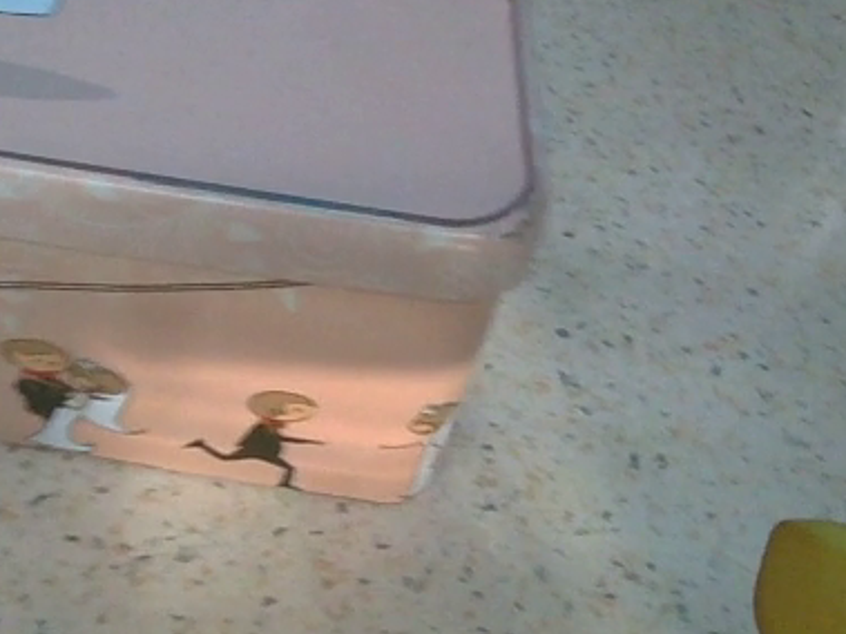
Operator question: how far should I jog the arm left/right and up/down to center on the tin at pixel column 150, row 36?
3.1 cm to the left and 3.6 cm up.

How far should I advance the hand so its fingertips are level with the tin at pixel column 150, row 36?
9.2 cm.

